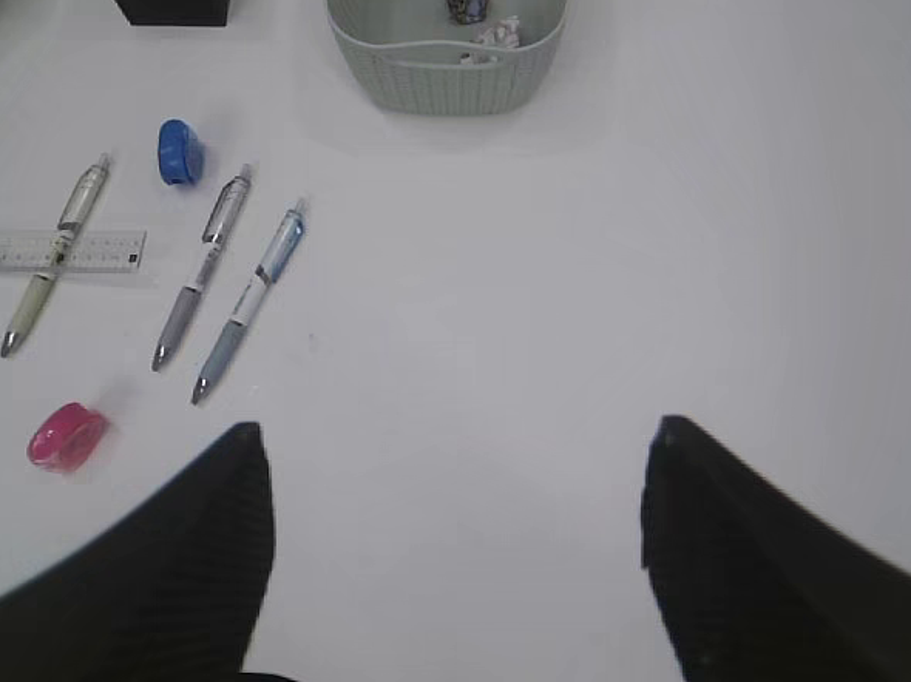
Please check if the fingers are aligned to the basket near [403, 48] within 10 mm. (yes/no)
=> No.
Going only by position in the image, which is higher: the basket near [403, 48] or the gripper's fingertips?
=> The basket near [403, 48].
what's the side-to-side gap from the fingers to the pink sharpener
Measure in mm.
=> left 216
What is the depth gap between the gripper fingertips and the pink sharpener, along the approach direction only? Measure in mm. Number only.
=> 271
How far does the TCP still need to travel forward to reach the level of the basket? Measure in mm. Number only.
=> 365
